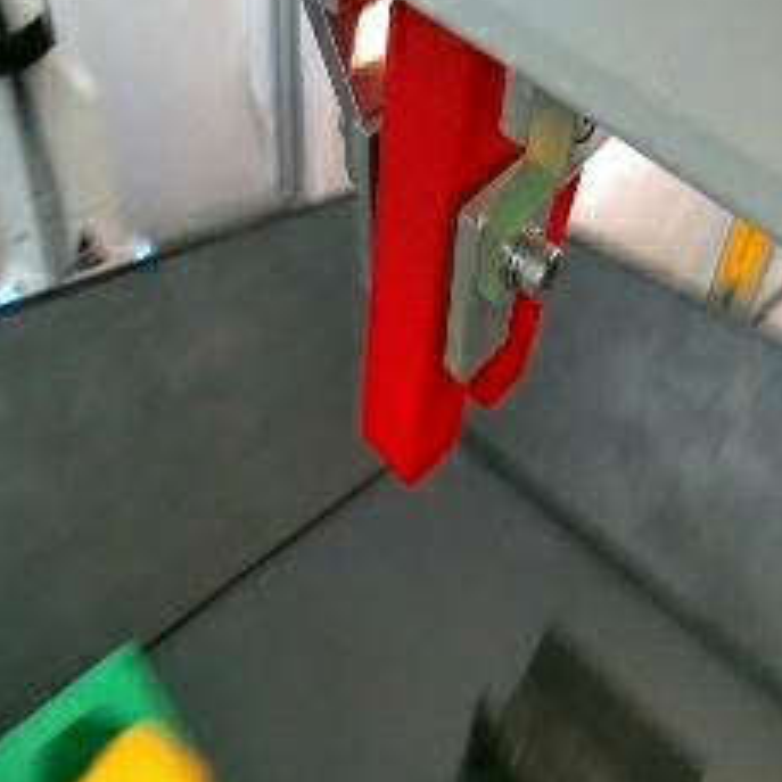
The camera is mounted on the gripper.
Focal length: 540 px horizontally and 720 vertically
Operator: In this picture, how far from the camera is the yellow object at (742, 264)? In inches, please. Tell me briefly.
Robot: 20.8 inches or so.
